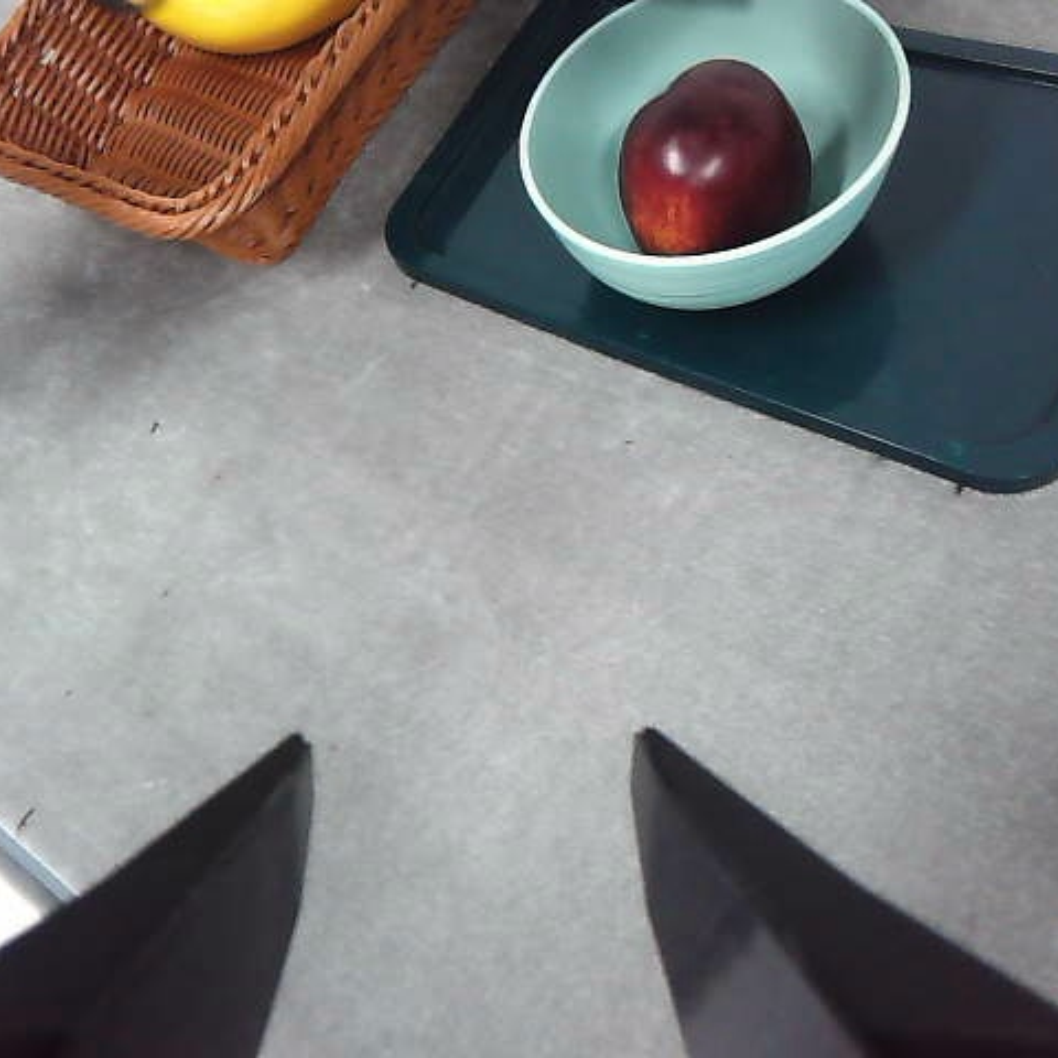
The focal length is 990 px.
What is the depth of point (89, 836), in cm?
34.2
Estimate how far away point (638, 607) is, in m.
0.317
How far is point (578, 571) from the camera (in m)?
0.328
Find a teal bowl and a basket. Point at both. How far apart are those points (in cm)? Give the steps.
Teal bowl: pixel (834, 56), depth ~ 32.8 cm
Basket: pixel (177, 155), depth ~ 46.5 cm
Gap across the image ~ 25.6 cm
Depth gap = 46.5 - 32.8 = 13.7 cm
Distance = sqrt(gap across the image**2 + depth gap**2) = sqrt(25.6**2 + 13.7**2) = 29.0 cm
